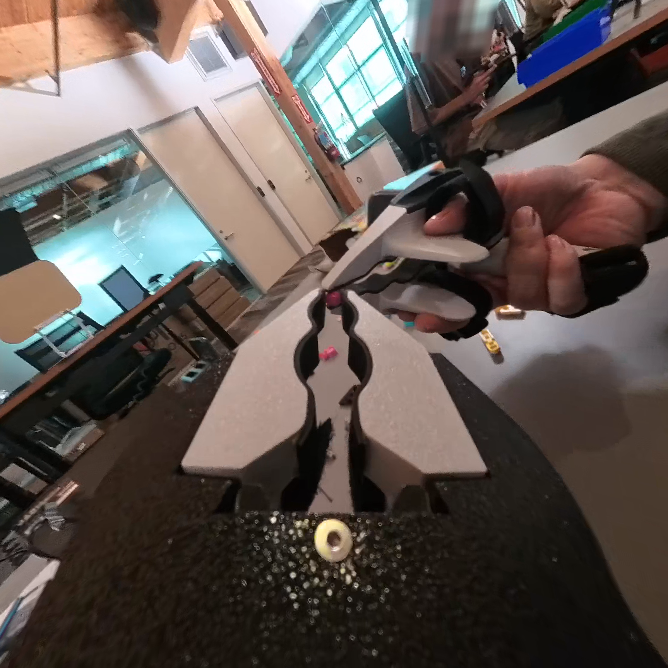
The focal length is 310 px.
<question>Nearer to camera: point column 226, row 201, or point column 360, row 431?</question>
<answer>point column 360, row 431</answer>
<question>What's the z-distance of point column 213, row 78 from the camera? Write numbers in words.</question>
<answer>four hundred four centimetres</answer>
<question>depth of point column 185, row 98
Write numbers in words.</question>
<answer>three hundred eighty-one centimetres</answer>
